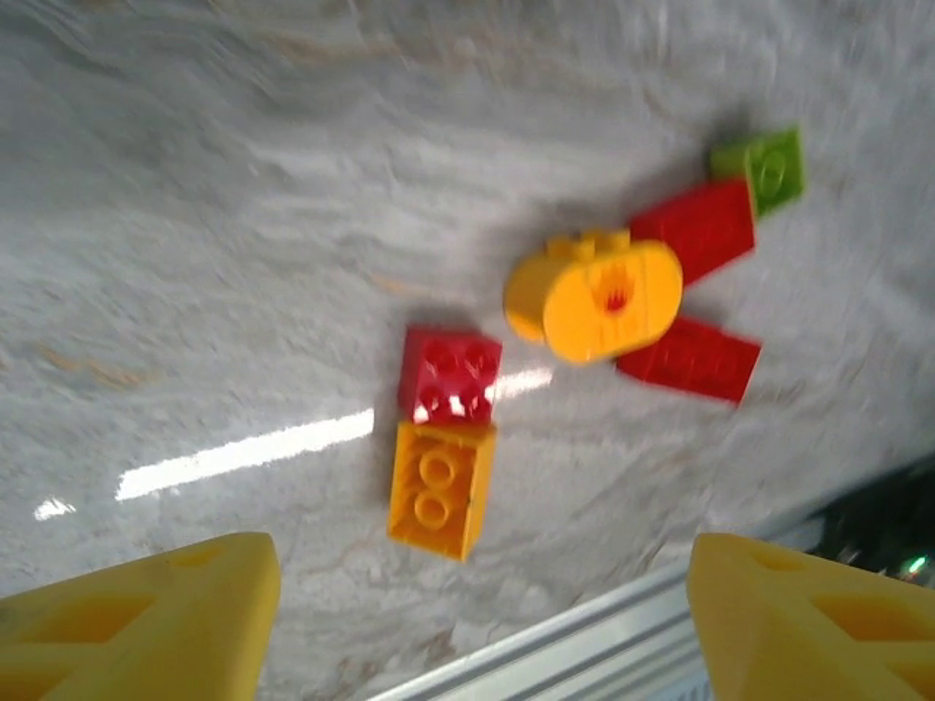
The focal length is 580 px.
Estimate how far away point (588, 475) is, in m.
0.272
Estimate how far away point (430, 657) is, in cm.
26.2
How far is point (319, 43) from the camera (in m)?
0.177
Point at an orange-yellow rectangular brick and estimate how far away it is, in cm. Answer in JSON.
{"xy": [440, 489], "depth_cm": 21.1}
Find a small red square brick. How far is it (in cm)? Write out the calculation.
Position in the image: (450, 373)
Endpoints: (402, 370), (494, 381)
Apparent size = √((494 - 402)² + (381 - 370)²) = 93 px
Physical size ≈ 3.4 cm
Depth = focal length × physical size / apparent size = 580 × 3.4 / 93 = 21.2 cm
